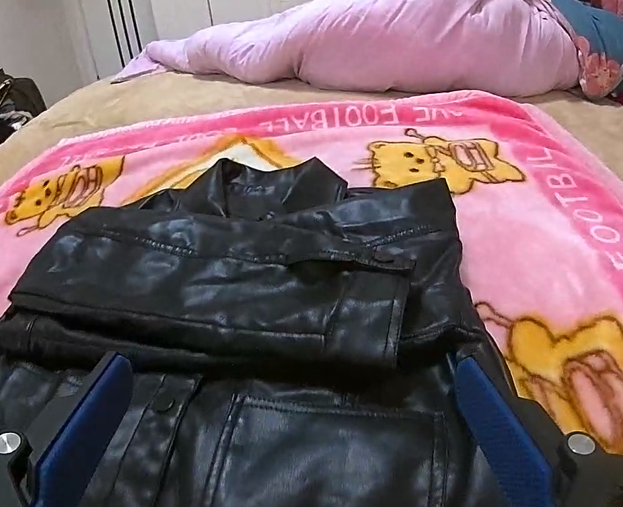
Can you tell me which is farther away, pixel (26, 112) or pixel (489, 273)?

pixel (26, 112)

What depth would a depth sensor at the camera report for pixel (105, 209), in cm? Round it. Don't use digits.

forty-four centimetres

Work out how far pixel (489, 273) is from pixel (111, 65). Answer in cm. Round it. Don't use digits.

three hundred sixty-three centimetres

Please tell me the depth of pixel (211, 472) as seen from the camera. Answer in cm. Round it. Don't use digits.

twenty-one centimetres

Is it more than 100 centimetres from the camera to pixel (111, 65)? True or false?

true

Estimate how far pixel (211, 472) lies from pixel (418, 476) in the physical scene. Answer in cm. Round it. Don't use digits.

twelve centimetres

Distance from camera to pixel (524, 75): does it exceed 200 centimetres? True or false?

false

